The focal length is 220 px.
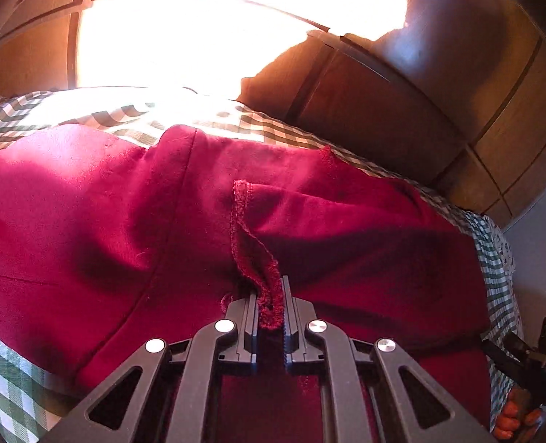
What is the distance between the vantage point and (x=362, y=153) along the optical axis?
368 millimetres

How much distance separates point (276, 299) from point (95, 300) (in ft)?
0.306

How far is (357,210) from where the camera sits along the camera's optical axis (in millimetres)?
156

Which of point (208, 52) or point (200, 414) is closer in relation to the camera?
point (200, 414)

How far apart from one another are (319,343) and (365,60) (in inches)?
14.08

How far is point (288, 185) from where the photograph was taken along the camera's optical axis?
16.7 centimetres

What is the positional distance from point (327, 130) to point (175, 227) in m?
0.308

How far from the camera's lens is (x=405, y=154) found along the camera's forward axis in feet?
1.198

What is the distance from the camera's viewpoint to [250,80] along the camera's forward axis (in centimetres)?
28.1

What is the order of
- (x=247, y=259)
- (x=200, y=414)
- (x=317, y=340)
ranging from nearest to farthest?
(x=200, y=414) < (x=317, y=340) < (x=247, y=259)

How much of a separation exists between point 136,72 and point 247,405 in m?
0.409

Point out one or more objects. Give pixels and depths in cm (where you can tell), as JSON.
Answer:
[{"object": "green-and-white checked cloth", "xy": [9, 378]}, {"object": "red garment", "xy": [180, 219], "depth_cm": 11.9}]

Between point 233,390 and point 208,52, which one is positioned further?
point 208,52

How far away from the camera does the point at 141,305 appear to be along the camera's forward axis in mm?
90

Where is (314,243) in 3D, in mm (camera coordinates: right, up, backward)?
(25, -13, -132)

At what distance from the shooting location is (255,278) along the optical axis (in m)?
0.113

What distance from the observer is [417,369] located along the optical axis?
5.0 centimetres

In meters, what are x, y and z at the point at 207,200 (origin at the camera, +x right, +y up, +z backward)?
(-0.040, 0.013, -0.133)
